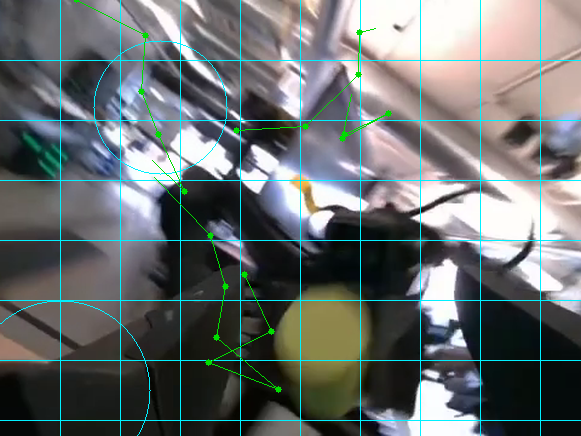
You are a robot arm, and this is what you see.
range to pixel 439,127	3.83 m
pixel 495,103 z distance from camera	3.41 m
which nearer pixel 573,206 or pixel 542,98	Pixel 542,98
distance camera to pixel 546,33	2.52 m
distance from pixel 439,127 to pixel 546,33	1.37 m
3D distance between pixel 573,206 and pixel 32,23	5.57 m
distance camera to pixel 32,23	3.86 m
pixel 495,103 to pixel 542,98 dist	0.43 m
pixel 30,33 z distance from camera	3.86 m
